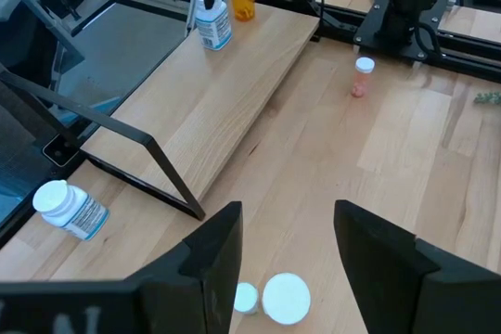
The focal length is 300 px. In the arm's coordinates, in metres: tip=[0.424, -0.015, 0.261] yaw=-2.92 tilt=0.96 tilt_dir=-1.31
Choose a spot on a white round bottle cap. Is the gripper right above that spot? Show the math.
White round bottle cap: at (286, 293)
Spot straight below the gripper: (287, 309)
Gap right in the picture ≈ -0.001 m
Gap up in the picture ≈ 0.014 m
Picture right, in the arm's axes = (cos(yaw), sin(yaw)) = (cos(-2.92), sin(-2.92)) = (-0.976, -0.220)
Picture up, in the arm's axes = (-sin(yaw), cos(yaw)) = (0.220, -0.976)
Move = gap right × picture right + gap up × picture up = -0.001 × (-0.976, -0.220) + 0.014 × (0.220, -0.976) = (0.004, -0.013) m
Goal = tip + move = (0.424, -0.015) + (0.004, -0.013) = (0.428, -0.028) m
Length of the move = √(0.004² + (-0.013)²) = 0.014 m
Lined up (within 0.02 m)? 0.014 < 0.02, so yes
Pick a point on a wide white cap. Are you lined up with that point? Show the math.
Wide white cap: at (51, 194)
Spot straight below the gripper: (287, 309)
Gap right in the picture ≈ -0.265 m
Gap up in the picture ≈ 0.118 m
Picture right, in the arm's axes = (cos(yaw), sin(yaw)) = (cos(-2.92), sin(-2.92)) = (-0.976, -0.220)
Picture up, in the arm's axes = (-sin(yaw), cos(yaw)) = (0.220, -0.976)
Move = gap right × picture right + gap up × picture up = -0.265 × (-0.976, -0.220) + 0.118 × (0.220, -0.976) = (0.285, -0.057) m
Goal = tip + move = (0.424, -0.015) + (0.285, -0.057) = (0.709, -0.072) m
Length of the move = √(0.285² + (-0.057)²) = 0.291 m
Lined up (within 0.02 m)? 0.291 ≥ 0.02, so no
